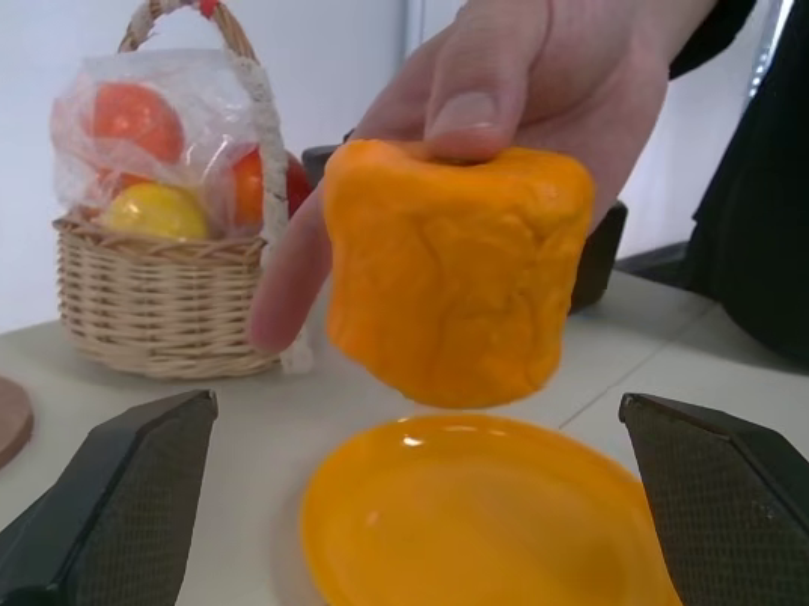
real length of the fruit at pixel x=152, y=210?
a. 0.027 m
b. 0.058 m
c. 0.012 m
d. 0.125 m
Answer: b.
Measured side to side, is the fruit at pixel x=152, y=210 larger than 0.05 m?
a. No
b. Yes
Answer: a.
closest to cam between the glossy plate and the fruit at pixel x=152, y=210?
a. the glossy plate
b. the fruit
Answer: a.
Between the glossy plate at pixel x=484, y=549 and the fruit at pixel x=152, y=210, how far is it?
a. 0.648 m
b. 0.297 m
Answer: b.
